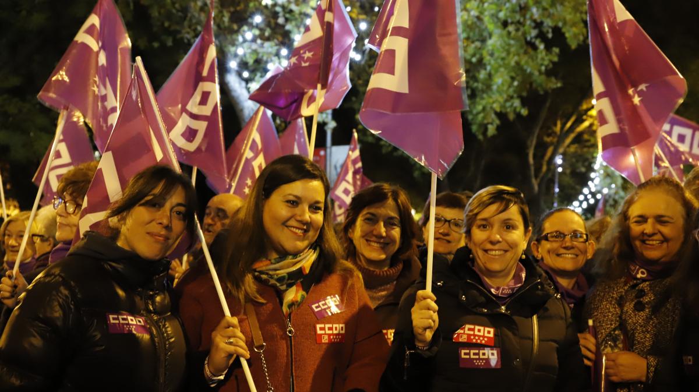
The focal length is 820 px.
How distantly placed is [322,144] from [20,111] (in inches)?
419

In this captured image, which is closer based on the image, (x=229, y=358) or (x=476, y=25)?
(x=229, y=358)

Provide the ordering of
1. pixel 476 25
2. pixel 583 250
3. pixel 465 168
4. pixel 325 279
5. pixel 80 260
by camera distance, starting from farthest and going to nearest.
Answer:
pixel 465 168 → pixel 476 25 → pixel 583 250 → pixel 325 279 → pixel 80 260

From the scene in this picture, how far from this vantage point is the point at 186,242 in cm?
421

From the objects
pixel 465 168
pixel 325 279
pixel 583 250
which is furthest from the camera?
pixel 465 168

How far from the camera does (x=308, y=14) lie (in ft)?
52.1

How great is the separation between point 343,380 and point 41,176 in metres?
5.71

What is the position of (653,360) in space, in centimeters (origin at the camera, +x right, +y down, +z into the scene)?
(167, 90, 450)

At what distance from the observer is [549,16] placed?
55.1ft

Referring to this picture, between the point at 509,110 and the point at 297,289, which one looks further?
the point at 509,110

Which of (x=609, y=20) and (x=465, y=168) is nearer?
(x=609, y=20)

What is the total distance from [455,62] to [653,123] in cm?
208

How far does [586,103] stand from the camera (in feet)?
86.9

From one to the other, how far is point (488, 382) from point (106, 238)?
6.50 feet

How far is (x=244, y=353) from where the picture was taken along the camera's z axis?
12.4 feet

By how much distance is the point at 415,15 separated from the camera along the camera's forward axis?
14.4 ft

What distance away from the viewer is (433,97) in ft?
14.0

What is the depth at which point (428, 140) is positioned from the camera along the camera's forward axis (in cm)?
434

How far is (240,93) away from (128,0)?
3.10m

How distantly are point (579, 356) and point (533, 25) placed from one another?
46.8 ft

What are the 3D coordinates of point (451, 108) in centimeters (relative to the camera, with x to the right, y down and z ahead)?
(53, -45, 424)

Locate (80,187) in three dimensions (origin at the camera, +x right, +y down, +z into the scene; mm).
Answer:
(-1714, -56, 5234)

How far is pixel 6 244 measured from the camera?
23.7ft
